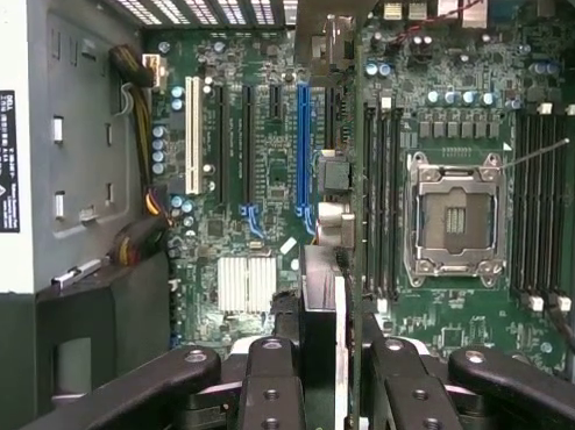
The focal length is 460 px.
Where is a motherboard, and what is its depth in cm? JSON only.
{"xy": [465, 108], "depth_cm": 34.2}
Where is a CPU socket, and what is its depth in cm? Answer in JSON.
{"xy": [454, 213], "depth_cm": 34.5}
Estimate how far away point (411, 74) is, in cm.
34.2
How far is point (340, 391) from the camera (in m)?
0.116
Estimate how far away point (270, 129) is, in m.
0.346
